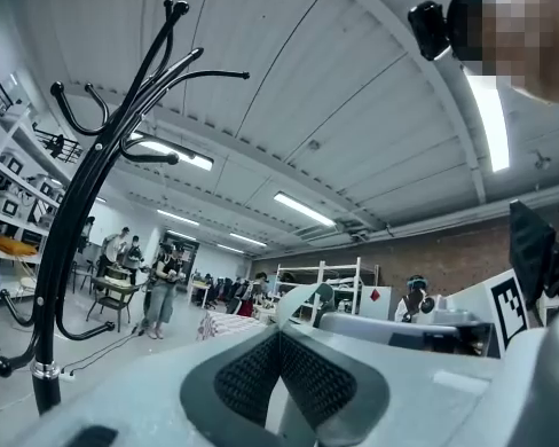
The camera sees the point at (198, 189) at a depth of 3.71 m.
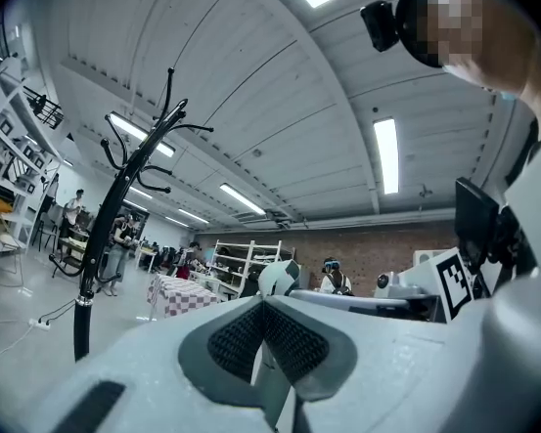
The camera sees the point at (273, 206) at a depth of 3.80 m.
